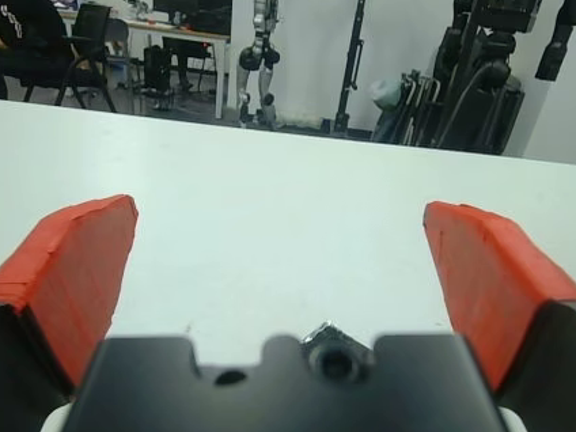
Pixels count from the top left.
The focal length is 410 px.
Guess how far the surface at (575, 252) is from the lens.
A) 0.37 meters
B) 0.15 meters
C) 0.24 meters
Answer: A
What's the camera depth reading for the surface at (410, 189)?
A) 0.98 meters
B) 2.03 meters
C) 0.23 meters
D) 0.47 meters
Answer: D
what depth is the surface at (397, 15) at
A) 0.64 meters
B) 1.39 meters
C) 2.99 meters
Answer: C
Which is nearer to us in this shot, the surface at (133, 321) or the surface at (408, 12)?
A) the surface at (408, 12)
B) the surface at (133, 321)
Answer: B
